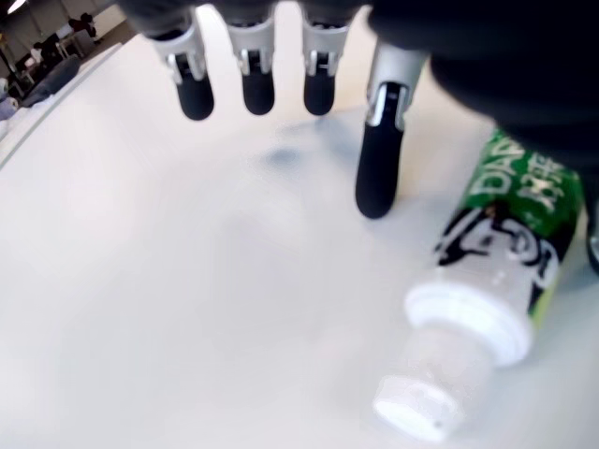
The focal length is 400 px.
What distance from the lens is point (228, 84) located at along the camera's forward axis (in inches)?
10.03

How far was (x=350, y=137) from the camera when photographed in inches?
6.84

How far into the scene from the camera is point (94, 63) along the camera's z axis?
1.628 ft

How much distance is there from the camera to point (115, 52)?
483 mm

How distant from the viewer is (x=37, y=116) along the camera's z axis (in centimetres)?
43.0
